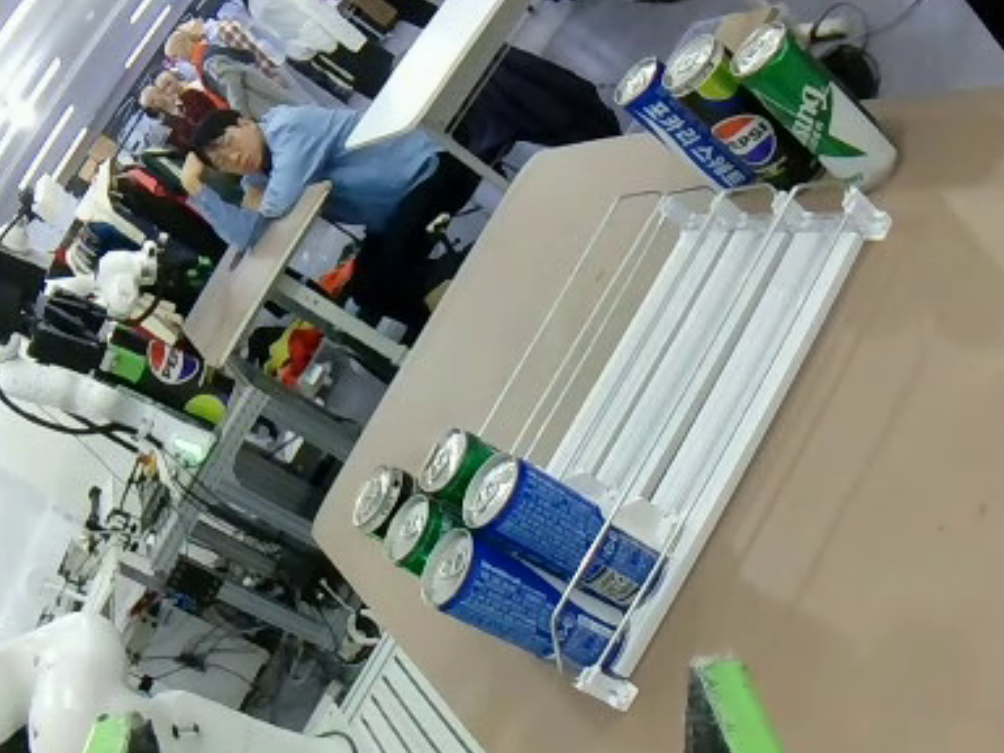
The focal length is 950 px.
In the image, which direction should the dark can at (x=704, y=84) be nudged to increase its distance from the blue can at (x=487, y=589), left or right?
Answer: Right
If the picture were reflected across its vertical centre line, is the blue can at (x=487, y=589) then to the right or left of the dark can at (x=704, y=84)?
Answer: Right
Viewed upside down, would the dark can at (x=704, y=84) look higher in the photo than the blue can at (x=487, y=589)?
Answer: No
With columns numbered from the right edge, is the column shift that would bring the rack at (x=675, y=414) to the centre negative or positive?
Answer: Positive
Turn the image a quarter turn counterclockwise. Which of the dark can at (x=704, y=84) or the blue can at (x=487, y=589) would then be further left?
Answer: The dark can
